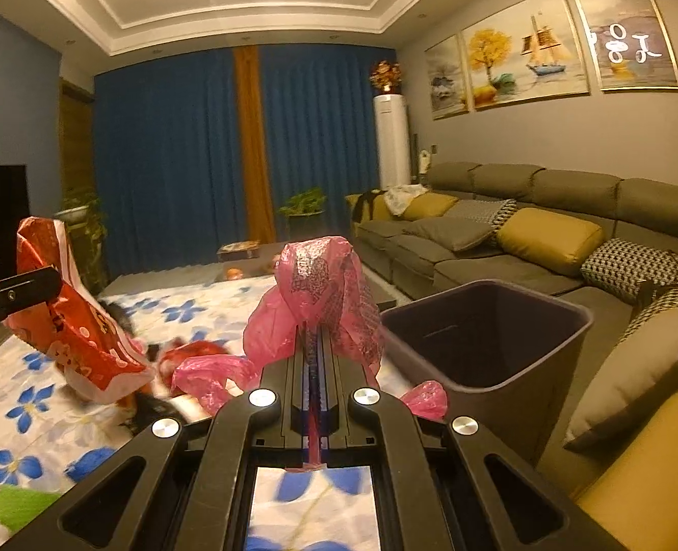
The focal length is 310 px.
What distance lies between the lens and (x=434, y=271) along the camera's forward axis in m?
1.656

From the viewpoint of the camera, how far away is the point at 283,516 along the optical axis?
19.7 centimetres

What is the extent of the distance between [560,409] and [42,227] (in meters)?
0.587

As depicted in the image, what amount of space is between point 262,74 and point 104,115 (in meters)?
1.895

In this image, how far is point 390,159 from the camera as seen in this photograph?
10.861 ft

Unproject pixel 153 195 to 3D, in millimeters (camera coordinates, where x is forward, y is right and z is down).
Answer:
(2914, -2005, -858)

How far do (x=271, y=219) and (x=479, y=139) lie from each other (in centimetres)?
229.9

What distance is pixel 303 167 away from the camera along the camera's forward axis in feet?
10.933

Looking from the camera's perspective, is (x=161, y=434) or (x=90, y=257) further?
(x=90, y=257)

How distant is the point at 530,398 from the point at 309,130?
347.3cm

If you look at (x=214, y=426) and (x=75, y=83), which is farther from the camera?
(x=75, y=83)

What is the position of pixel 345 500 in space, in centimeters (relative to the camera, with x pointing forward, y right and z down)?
(21.2, 1.0, 18.6)

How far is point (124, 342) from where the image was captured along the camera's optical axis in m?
0.191

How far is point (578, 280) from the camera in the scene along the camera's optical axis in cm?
122.0

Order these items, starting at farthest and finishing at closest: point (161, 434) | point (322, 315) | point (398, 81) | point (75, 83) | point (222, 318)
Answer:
point (398, 81)
point (75, 83)
point (222, 318)
point (322, 315)
point (161, 434)

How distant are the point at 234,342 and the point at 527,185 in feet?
6.734

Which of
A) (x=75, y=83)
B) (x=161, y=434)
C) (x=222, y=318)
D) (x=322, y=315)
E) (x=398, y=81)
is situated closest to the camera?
(x=161, y=434)

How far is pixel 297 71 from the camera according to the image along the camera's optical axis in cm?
299.6

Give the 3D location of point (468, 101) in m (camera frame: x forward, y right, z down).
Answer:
(2.362, 1.206, -1.542)

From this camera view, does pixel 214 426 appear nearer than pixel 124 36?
Yes

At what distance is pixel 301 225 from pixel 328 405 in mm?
1457

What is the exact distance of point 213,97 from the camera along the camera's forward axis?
2.820m

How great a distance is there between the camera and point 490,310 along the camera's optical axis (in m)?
0.485
